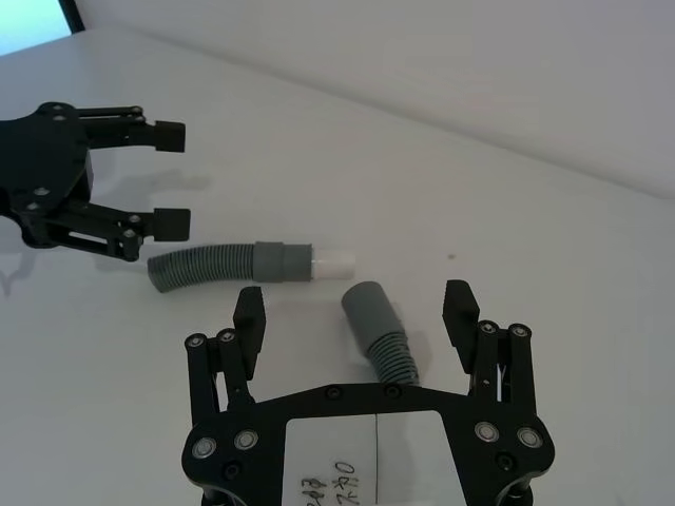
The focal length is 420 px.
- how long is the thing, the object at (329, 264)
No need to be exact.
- 3 cm.
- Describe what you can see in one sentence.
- Two black robot grippers, one at the left and mine at the bottom, are near two grey ribbed hose pieces on a white surface, one of them with a pale tip on its end.
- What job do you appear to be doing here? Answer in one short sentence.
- I seem to be getting ready to pick up and join two pieces of hose together with another gripper.
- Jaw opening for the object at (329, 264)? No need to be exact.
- 2 cm.
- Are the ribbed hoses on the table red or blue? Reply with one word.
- Grey.
